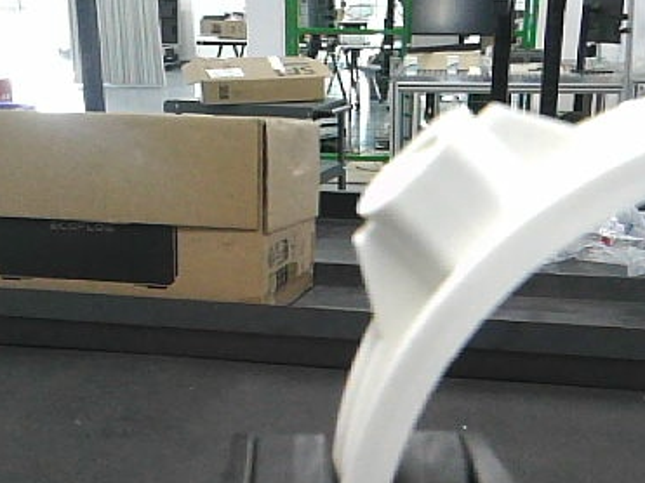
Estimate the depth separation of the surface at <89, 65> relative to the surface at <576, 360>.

Around 103.9 cm

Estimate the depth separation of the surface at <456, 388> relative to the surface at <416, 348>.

Around 86.3 cm

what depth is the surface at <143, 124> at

Around 99.4 cm

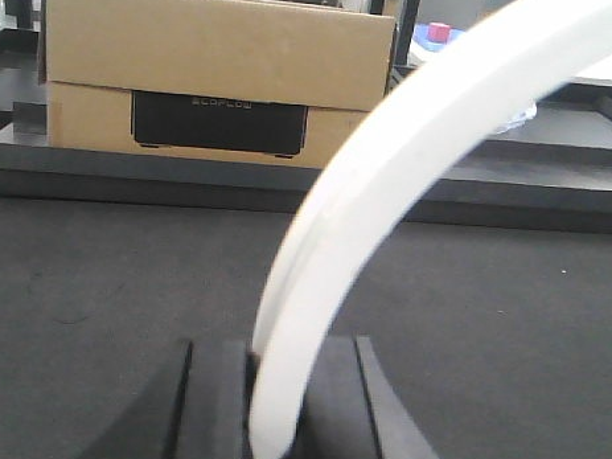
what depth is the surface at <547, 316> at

Around 82.8 cm

